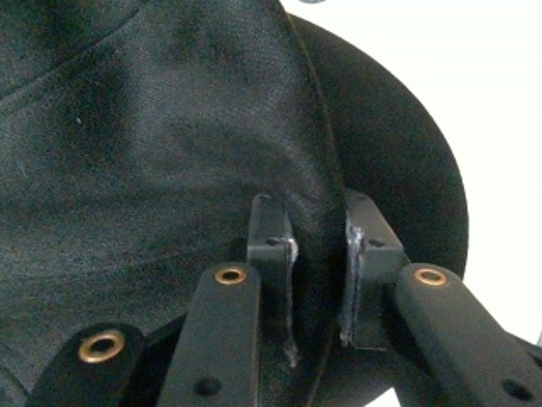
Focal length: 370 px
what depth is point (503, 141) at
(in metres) 0.28 metres.
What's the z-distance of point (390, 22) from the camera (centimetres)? 31 centimetres.
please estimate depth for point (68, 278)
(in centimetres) 13 centimetres.
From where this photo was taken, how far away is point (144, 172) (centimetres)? 13 centimetres.
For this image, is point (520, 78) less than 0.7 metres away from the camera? Yes.
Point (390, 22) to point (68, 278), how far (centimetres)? 31 centimetres.
